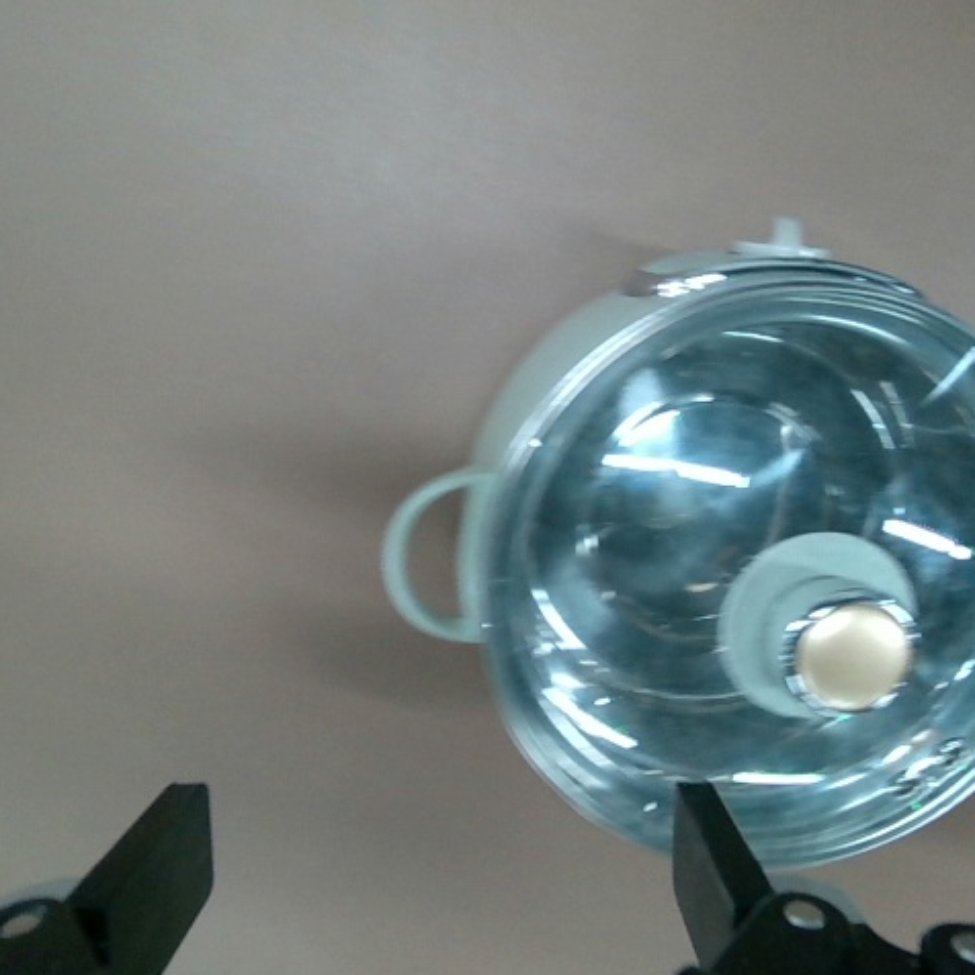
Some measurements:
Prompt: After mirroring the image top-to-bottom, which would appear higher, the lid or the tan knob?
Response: the tan knob

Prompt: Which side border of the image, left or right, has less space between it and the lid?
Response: right

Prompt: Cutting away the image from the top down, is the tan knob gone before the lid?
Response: no

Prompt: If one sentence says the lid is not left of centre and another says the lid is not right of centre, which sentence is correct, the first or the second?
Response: the first

